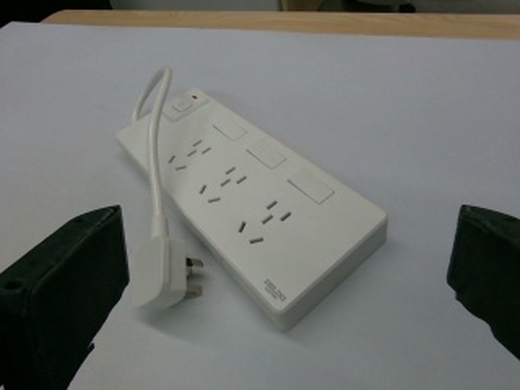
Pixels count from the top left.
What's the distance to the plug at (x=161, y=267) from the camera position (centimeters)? Its depth is about 18.6 centimeters.
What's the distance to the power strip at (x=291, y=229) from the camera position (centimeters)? Its depth is about 20.4 centimeters.
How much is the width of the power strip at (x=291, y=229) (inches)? Maybe 3.3 inches.
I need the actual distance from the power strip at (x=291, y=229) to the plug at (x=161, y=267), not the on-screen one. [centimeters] Just about 7.5 centimeters.
